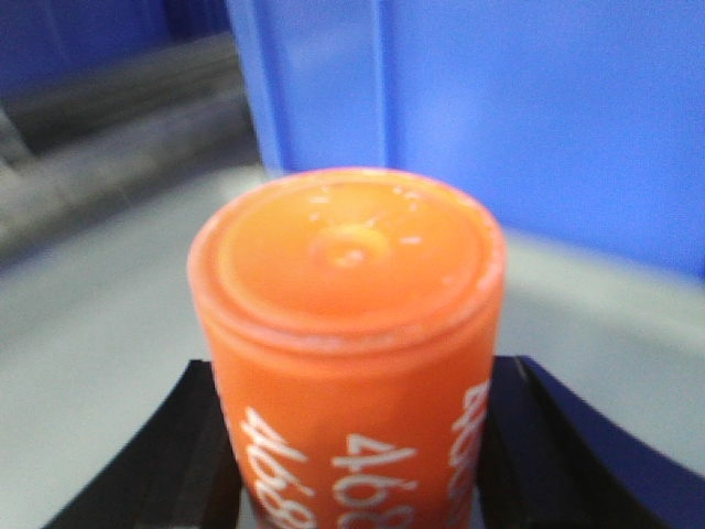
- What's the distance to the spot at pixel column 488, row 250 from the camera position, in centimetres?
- roughly 7.3 cm
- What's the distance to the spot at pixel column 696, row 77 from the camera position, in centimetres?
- roughly 17.7 cm
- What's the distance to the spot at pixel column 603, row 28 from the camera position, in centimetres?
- roughly 18.6 cm
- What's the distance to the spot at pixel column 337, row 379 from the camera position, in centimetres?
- roughly 6.2 cm
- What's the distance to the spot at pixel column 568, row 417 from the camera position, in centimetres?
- roughly 8.1 cm
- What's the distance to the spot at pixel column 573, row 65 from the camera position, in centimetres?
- roughly 19.9 cm
